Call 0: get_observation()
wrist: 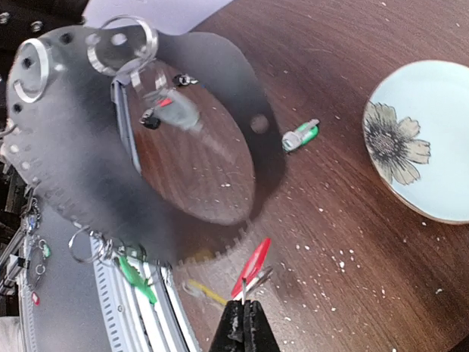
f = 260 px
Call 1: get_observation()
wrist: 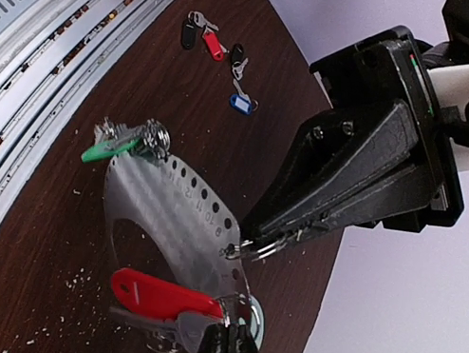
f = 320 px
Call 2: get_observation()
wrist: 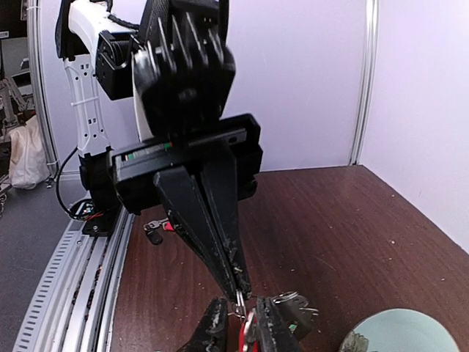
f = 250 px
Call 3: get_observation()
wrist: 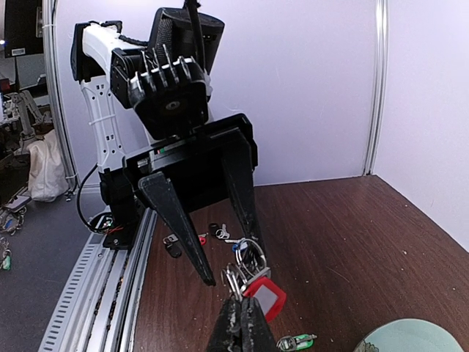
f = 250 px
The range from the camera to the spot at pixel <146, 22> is 54.7cm.
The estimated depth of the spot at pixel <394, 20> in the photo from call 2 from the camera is 53.6cm.
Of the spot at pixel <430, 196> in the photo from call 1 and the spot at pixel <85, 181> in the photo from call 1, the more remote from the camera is the spot at pixel <85, 181> in the photo from call 1.
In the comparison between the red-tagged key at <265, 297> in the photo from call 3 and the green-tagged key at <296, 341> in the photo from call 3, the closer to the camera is the red-tagged key.
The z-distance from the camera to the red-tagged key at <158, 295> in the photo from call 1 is 11.7cm.
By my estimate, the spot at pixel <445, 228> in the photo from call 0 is 18.3cm from the camera.
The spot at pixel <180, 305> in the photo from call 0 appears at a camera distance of 28.4cm.
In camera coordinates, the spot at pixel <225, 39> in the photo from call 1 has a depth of 48.8cm.
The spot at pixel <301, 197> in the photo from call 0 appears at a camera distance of 27.2cm.
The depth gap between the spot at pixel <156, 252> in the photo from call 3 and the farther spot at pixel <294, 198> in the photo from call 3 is 18.3cm.
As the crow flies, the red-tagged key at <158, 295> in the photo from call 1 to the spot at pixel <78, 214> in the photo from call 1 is 24.3cm.
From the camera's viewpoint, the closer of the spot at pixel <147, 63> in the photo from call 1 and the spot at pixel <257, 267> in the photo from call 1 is the spot at pixel <147, 63> in the photo from call 1.
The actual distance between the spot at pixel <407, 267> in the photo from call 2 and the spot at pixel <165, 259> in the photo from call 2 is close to 44.9cm.
